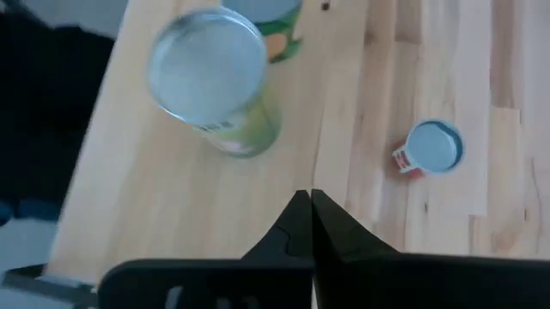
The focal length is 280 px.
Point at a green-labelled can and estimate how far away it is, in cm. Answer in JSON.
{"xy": [209, 54], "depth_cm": 15.4}
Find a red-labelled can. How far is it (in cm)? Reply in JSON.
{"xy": [428, 154], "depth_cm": 31.4}
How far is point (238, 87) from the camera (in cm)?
14.7
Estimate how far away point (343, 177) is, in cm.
36.7
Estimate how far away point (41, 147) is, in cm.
57.3
